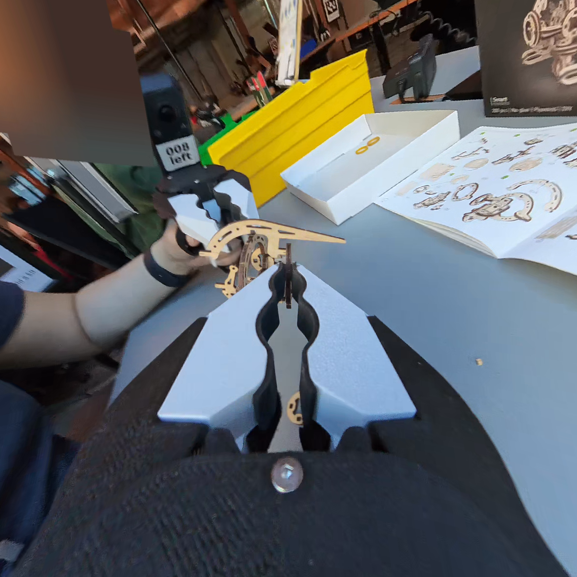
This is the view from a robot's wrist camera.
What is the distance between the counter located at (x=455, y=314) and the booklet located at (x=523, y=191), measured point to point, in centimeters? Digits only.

11.2

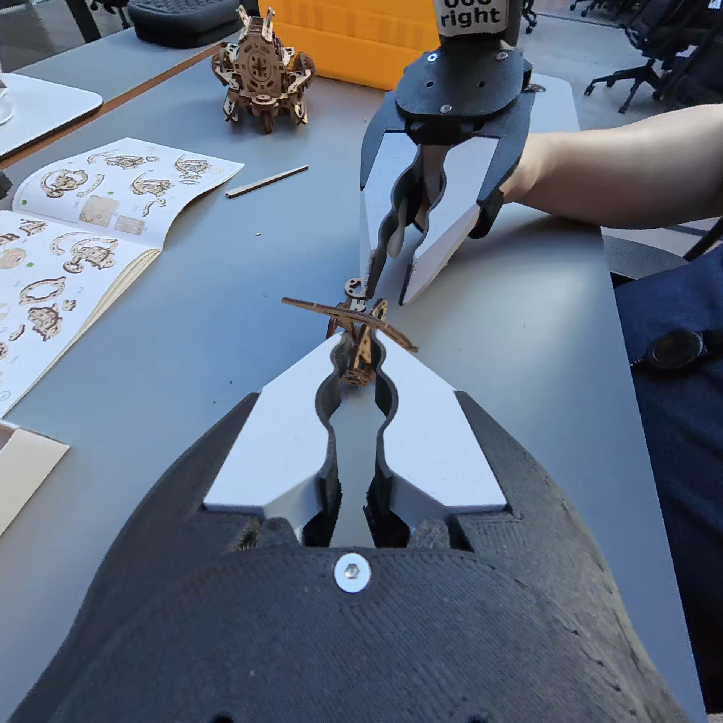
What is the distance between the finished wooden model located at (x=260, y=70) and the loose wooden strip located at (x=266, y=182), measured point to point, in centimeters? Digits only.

13.7

